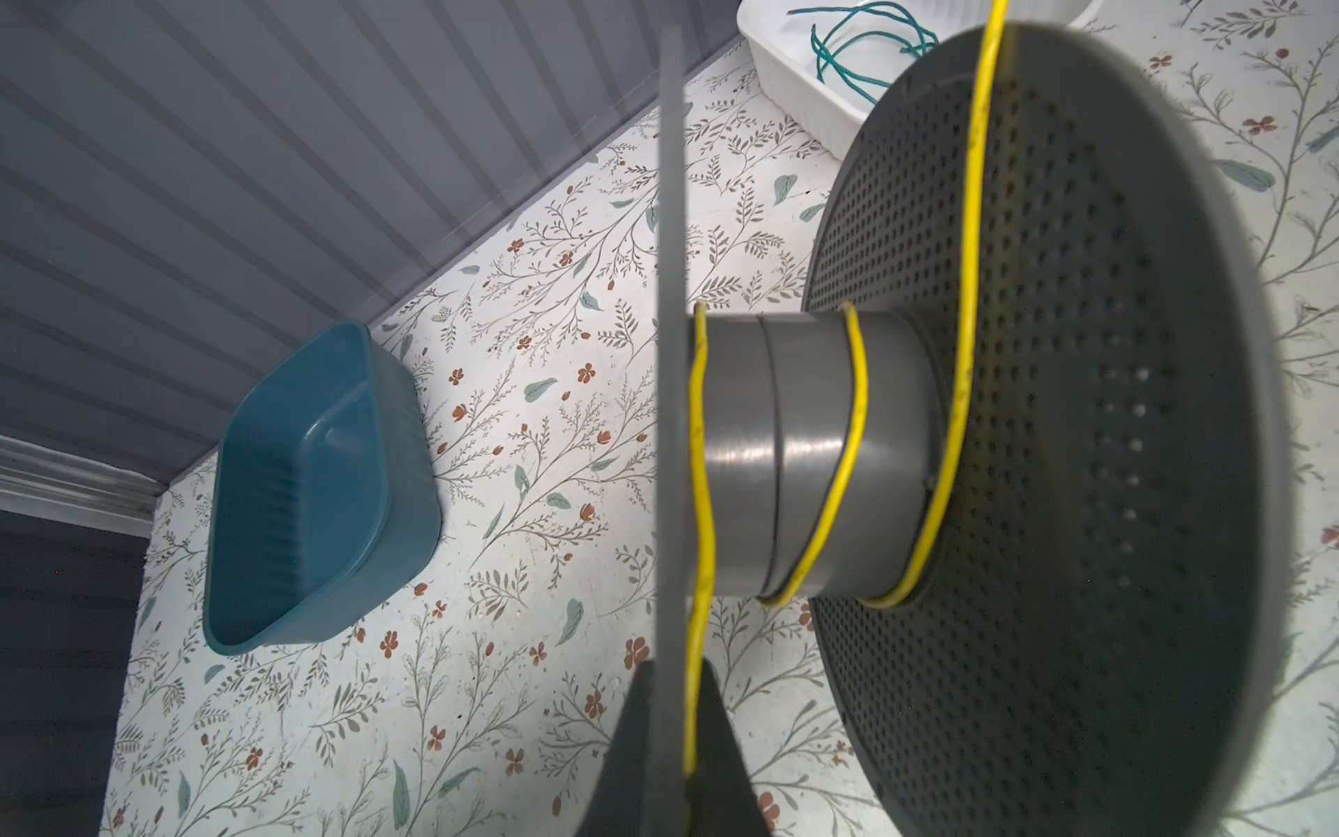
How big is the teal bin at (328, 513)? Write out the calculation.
Actual size ≈ 25.1 cm
Opposite edges: (315, 641), (345, 321)
Apparent size = √((345 − 315)² + (641 − 321)²) = 321 px
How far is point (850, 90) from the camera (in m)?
0.402
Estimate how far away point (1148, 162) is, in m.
0.064
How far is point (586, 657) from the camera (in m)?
0.288
